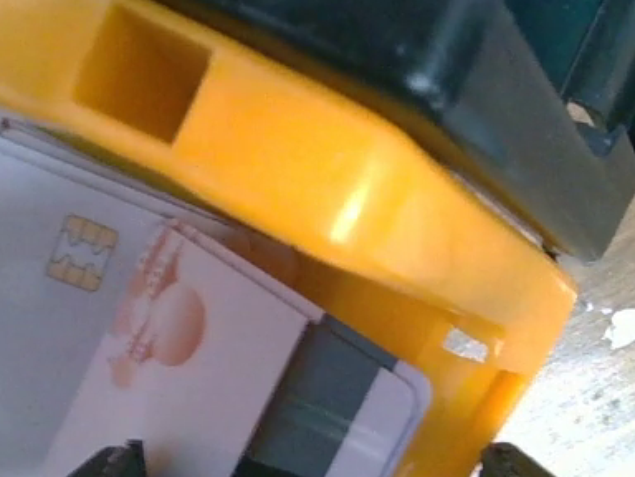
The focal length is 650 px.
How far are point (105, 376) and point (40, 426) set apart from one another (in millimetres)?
16

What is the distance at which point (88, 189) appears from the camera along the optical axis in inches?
4.08

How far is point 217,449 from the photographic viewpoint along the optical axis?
0.085 m

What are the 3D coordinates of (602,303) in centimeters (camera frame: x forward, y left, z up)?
(12.7, -5.5, -1.3)

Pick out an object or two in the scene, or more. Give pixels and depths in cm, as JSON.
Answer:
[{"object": "orange tray", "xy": [321, 164], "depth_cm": 4.1}]

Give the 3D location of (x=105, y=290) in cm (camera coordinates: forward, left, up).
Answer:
(10.6, 3.5, -0.9)

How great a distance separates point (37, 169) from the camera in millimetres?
103

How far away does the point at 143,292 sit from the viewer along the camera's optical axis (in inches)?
4.04

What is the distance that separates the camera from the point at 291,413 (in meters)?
0.079

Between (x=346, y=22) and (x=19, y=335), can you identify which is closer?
(x=346, y=22)

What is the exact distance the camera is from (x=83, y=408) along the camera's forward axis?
0.349ft

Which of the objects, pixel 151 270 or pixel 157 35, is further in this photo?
pixel 151 270

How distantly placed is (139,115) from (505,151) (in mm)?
26

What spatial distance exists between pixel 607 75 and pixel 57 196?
8.1 centimetres

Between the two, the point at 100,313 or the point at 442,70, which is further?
the point at 100,313

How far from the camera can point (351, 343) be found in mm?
76

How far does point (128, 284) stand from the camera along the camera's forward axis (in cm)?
10.6

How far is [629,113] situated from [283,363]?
0.052 meters
